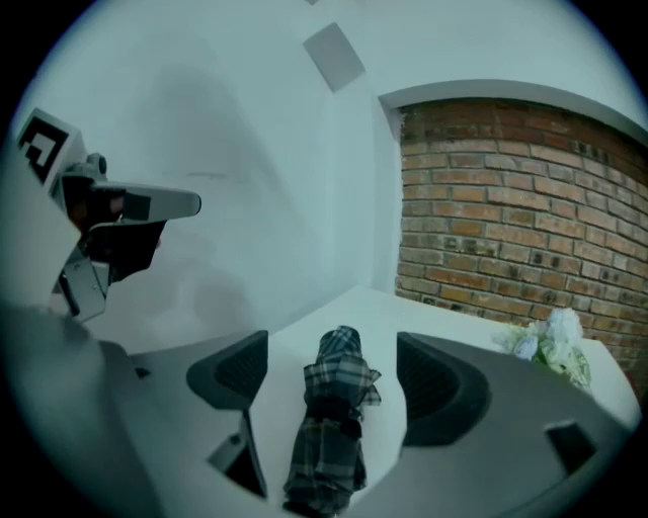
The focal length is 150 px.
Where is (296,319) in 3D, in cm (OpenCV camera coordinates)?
(-10.4, 18.6, 43.9)

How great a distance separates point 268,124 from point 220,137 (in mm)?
128

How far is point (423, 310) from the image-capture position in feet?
1.104

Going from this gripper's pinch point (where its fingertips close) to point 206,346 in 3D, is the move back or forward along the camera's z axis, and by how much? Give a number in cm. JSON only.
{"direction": "back", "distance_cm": 5.5}

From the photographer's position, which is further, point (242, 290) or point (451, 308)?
point (451, 308)

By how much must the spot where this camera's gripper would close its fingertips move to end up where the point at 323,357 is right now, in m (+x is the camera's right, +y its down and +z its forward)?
(-0.001, 0.066, 0.056)

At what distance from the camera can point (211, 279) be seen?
0.253 metres

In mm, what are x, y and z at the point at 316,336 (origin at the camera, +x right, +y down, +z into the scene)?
(-26, 146, 264)

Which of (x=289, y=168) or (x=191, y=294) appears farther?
(x=289, y=168)

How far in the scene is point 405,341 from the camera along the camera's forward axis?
0.069 m

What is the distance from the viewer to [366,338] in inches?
10.19

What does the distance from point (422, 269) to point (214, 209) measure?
0.657 meters

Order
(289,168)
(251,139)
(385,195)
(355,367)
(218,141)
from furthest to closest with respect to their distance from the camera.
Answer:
(385,195), (289,168), (251,139), (218,141), (355,367)

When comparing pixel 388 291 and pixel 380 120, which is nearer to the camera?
pixel 380 120

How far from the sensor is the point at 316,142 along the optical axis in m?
0.403

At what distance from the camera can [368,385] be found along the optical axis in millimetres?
127

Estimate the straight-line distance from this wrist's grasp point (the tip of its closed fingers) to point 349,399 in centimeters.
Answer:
8.1

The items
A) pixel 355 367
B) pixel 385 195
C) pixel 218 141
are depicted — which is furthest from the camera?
pixel 385 195

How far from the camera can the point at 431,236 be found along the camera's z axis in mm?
490

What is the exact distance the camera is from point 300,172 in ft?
1.256

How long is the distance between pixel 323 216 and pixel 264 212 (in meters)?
0.200

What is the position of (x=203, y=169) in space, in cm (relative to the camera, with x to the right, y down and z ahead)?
(-23.7, -16.6, 21.0)

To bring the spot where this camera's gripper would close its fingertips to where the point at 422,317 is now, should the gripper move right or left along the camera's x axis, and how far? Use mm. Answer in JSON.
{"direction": "right", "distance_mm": 221}

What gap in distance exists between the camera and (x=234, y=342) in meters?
0.061

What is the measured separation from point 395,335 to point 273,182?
0.426m

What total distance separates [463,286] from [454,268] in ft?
0.249

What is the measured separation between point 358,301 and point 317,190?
346 millimetres
